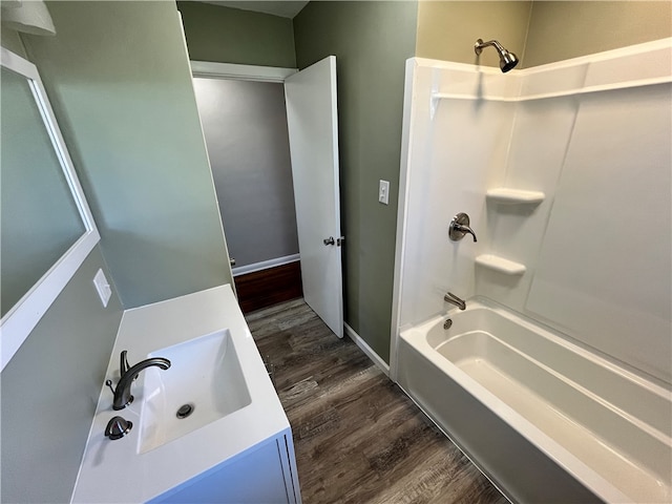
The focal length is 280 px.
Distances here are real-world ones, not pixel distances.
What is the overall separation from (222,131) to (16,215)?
7.71 ft

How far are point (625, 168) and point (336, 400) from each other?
1.81 m

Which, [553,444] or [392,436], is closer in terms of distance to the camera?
[553,444]

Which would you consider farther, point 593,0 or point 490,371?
point 490,371

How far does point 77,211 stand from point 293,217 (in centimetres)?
240

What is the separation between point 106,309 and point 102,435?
0.49 m

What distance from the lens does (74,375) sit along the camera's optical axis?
74cm

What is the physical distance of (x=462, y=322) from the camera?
1.79m

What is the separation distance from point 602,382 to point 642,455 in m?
0.29

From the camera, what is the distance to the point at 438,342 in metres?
1.71

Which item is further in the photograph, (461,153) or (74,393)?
(461,153)

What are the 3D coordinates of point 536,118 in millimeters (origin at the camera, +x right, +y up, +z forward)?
(1006, 674, 1388)

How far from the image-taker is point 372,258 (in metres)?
1.72

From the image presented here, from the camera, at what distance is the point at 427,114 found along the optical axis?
1.21 meters

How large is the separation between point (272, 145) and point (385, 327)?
2302 mm

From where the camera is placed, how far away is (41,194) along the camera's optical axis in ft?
2.71

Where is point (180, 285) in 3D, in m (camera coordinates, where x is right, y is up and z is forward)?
(-0.79, -0.17, 1.39)

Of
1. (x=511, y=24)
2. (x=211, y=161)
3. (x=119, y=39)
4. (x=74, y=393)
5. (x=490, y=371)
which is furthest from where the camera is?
(x=211, y=161)

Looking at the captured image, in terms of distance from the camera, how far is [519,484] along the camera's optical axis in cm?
114

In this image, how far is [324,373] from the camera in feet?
6.14

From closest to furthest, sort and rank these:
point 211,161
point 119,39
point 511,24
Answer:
point 119,39, point 511,24, point 211,161

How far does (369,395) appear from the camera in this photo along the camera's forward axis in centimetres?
170

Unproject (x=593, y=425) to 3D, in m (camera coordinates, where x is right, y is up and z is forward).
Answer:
(1.27, -0.86, 1.36)
